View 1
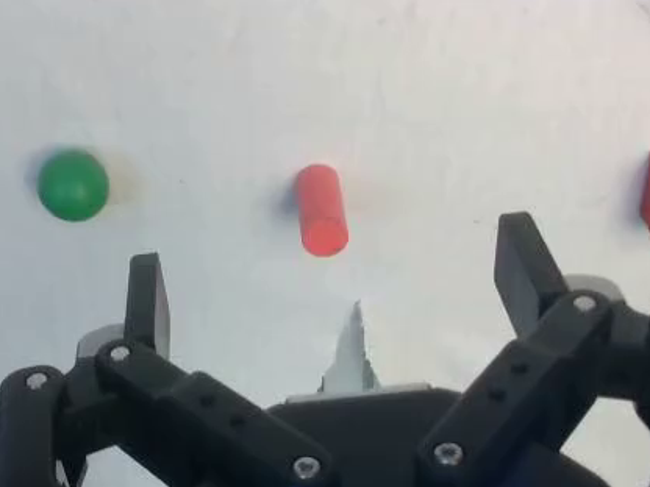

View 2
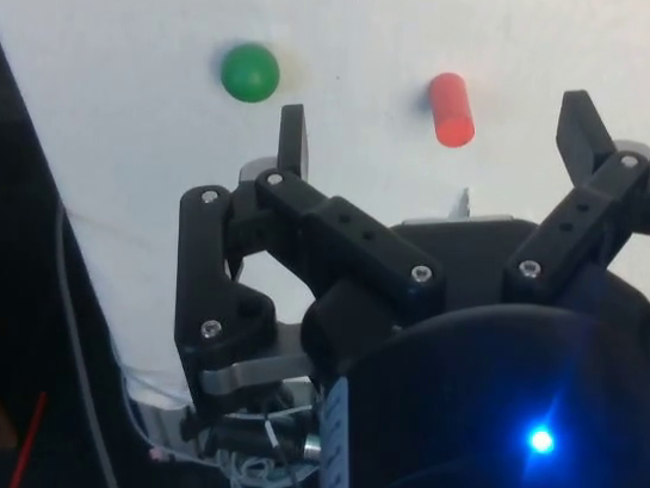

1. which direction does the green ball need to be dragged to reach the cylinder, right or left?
right
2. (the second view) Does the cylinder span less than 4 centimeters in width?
yes
